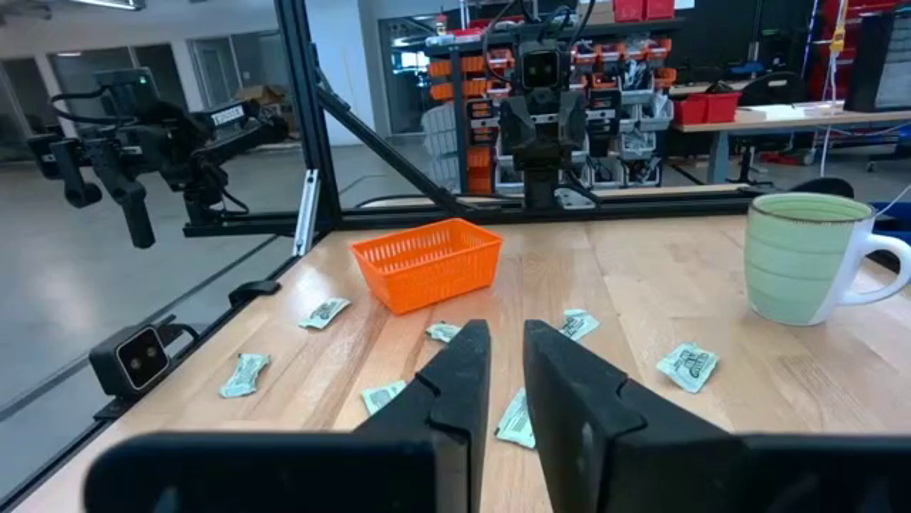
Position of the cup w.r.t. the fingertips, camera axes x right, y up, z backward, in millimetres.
(274, 34, -259)
